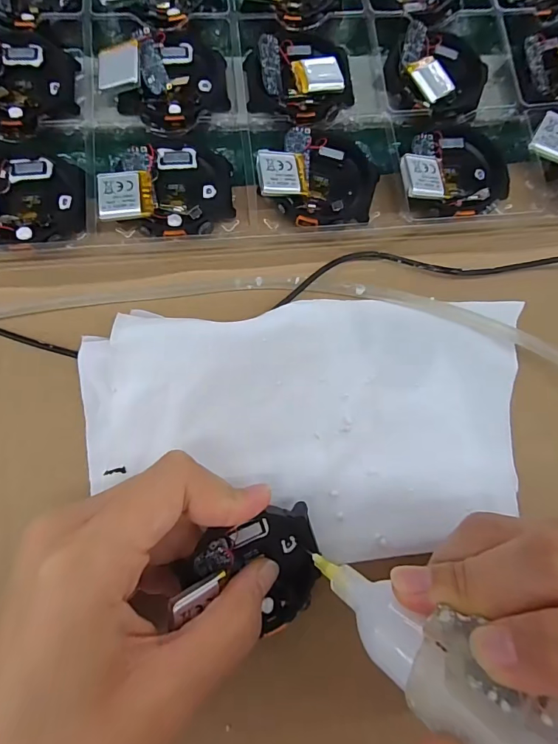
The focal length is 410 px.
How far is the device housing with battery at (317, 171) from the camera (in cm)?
19.6
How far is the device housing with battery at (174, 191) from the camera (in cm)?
19.1
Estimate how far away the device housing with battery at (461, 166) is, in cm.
20.1
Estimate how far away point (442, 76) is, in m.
0.21
